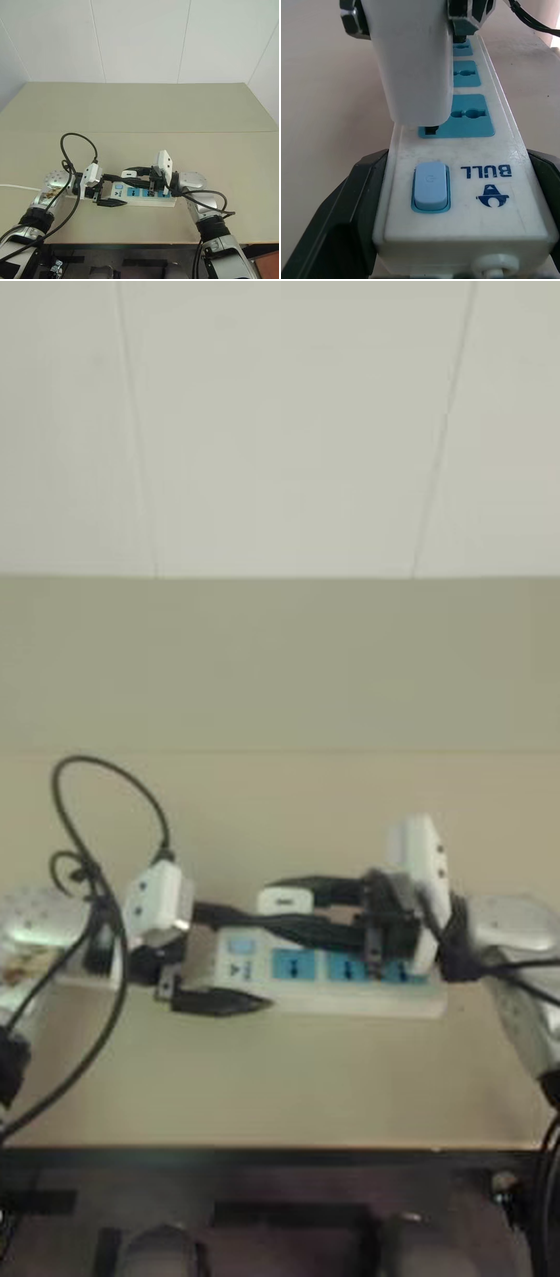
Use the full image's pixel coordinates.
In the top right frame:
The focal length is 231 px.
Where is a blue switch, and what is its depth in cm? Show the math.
Position in the image: (431, 187)
Edge pixels: (413, 187), (448, 187)
Span in the image = 448 - 413 = 35 px
Real span ≈ 1.1 cm
Depth = focal length * real span / span in the image = 231 * 1.1 / 35 = 7.3 cm
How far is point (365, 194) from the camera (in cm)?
6.7
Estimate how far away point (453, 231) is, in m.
0.068
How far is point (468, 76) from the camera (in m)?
0.137
